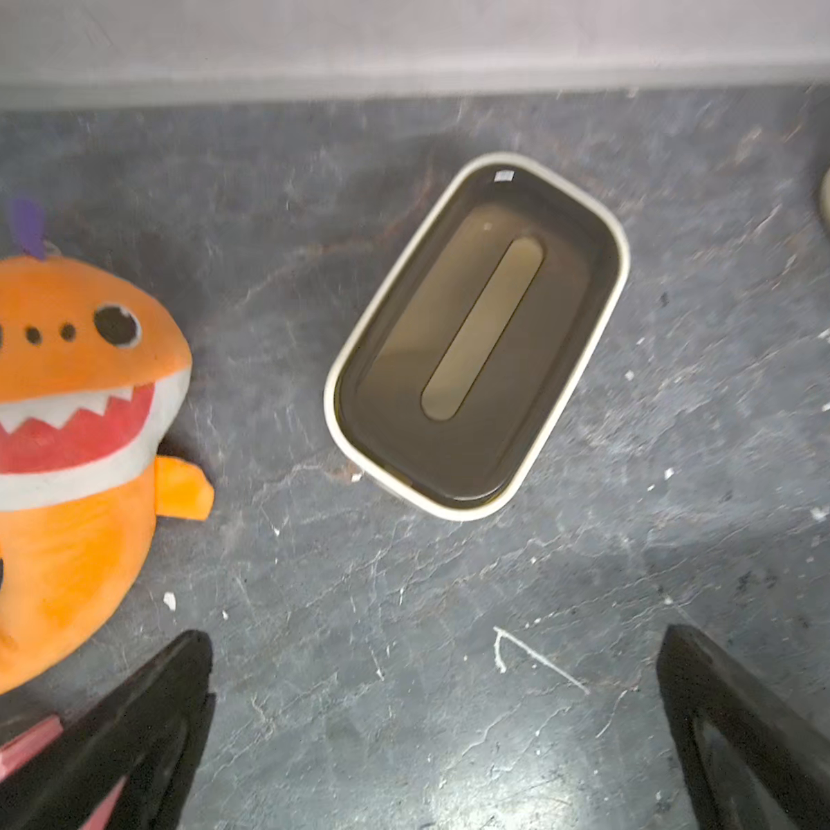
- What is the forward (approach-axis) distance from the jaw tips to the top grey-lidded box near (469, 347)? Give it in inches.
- approximately 7.2 inches
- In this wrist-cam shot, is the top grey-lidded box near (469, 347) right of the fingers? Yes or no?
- yes
